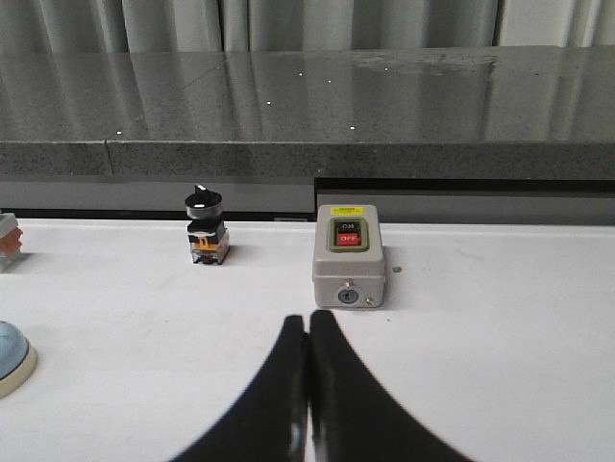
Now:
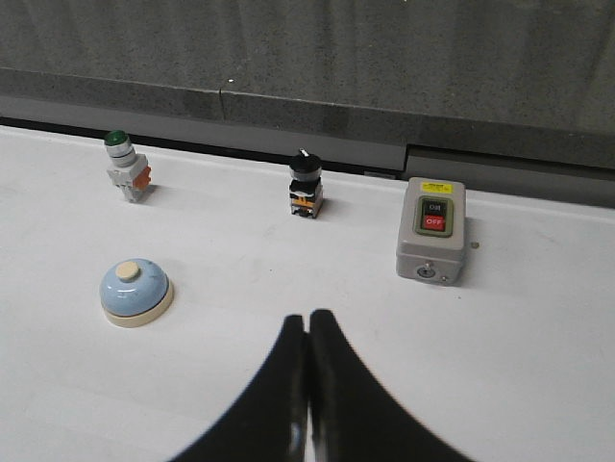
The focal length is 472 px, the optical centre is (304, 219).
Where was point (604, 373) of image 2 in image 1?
[561, 375]
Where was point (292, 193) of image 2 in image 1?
[191, 235]
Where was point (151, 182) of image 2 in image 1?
[23, 248]
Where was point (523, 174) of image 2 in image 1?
[433, 200]
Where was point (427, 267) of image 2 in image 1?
[348, 287]
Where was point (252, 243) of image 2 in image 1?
[144, 296]
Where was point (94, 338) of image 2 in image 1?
out of view
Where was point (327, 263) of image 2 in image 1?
[235, 305]
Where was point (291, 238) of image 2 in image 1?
[193, 286]
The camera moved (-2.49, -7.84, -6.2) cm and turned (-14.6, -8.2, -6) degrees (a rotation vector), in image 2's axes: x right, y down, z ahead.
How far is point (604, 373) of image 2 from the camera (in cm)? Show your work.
Match in image 1: (561, 375)
Lens distortion: small
Without the rotation = (561, 375) rotated by (14.6, 8.2, 6) degrees = (625, 287)
Parallax in y = 287 − 373 = -86 px
Pixels from centre = 287 − 219 = 68 px
Depth = (focal length × move down − pixels from centre × move ahead) ÷ parallax = (472 × (-7.84) − 68 × (-6.2)) ÷ (-86) = (-3700.48 − (-421.6)) ÷ (-86) = -3278.88 ÷ (-86) = 38.1 cm
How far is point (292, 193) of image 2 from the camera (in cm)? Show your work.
Match in image 1: (191, 235)
Lens distortion: small
Without the rotation = (191, 235) rotated by (14.6, 8.2, 6) degrees = (264, 106)
Parallax in y = 106 − 193 = -87 px
Pixels from centre = 106 − 219 = -113 px
Depth = (focal length × move down − pixels from centre × move ahead) ÷ parallax = (472 × (-7.84) − (-113) × (-6.2)) ÷ (-87) = (-3700.48 − 700.6) ÷ (-87) = -4401.08 ÷ (-87) = 50.6 cm
